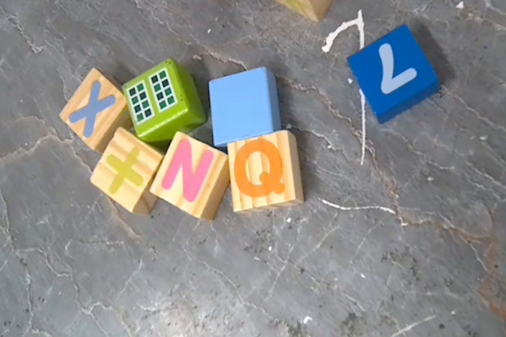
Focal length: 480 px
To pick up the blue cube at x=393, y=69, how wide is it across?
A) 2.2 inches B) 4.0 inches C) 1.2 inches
C) 1.2 inches
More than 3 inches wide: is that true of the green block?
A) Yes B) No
B) No
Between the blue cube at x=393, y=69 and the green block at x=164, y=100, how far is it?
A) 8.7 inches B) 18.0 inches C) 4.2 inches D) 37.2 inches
C) 4.2 inches
